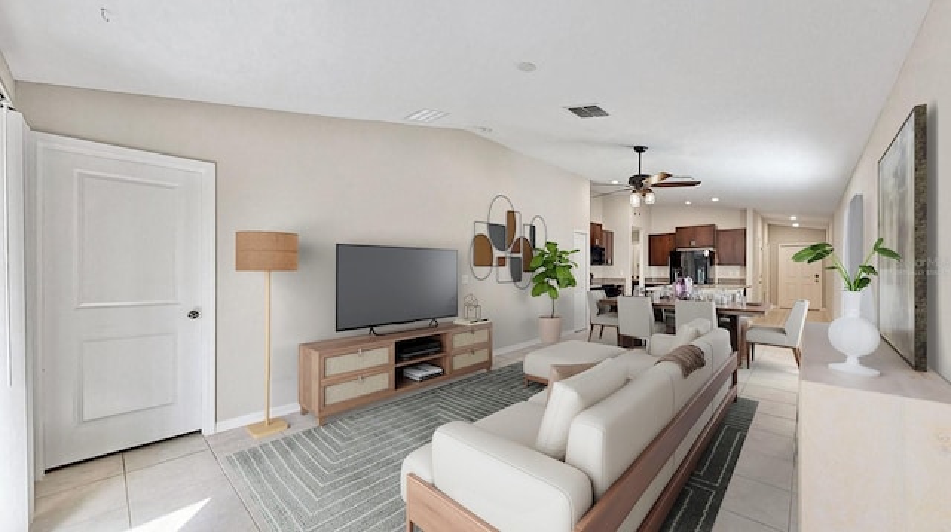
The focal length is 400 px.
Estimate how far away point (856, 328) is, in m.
1.548
